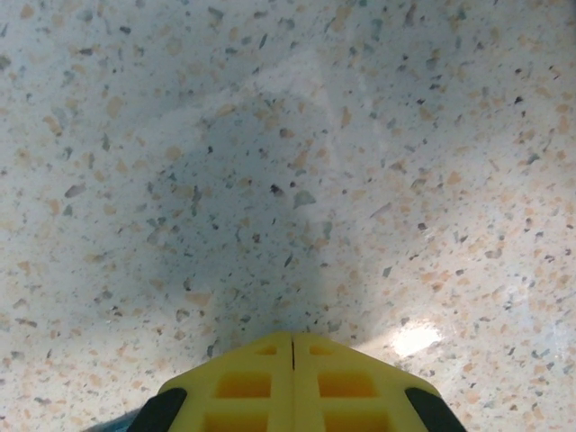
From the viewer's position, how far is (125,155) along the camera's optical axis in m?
0.082

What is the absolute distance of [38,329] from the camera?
8.8 centimetres

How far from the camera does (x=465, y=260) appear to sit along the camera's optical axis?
9.4 centimetres

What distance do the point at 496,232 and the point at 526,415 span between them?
0.060 m

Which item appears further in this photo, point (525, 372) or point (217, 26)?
point (525, 372)

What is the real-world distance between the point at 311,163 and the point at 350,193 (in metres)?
0.012

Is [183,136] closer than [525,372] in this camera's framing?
Yes

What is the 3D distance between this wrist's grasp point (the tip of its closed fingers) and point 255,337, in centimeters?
1.1

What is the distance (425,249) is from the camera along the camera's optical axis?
0.092 metres

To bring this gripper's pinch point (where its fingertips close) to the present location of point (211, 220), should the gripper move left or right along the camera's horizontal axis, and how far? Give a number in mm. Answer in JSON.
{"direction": "left", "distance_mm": 20}

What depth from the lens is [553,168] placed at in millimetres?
90

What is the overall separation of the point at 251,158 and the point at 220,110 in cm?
1.3

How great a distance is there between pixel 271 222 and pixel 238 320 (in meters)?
0.028

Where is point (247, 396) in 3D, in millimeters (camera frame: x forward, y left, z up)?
(72, 9, -37)

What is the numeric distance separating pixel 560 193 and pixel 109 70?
0.115 meters

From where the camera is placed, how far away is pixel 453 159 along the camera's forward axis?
88mm

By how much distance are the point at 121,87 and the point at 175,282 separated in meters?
0.047

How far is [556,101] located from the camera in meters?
0.087

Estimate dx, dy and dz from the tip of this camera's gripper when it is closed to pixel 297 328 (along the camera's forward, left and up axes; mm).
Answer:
(1, -1, 6)

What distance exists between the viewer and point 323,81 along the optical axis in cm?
8.2

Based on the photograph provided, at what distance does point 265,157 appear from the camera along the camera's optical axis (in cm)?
8.4

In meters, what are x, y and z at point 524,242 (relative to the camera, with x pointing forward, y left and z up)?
(0.094, -0.063, -0.006)

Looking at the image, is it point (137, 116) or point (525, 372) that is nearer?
point (137, 116)

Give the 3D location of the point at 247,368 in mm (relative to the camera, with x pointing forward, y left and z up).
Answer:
(71, 9, -30)
